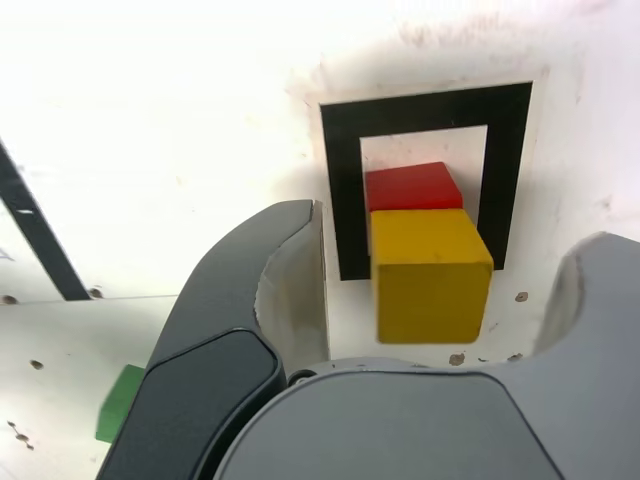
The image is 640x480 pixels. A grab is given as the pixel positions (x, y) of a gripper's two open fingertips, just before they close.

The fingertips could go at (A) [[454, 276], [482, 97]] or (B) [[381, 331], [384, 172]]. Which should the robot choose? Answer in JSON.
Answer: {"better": "B", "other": "finger_hits_object"}

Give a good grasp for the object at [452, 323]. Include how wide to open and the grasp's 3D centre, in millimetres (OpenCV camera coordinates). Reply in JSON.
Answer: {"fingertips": [[344, 262], [495, 255]], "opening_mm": 63, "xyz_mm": [43, 8, 164]}

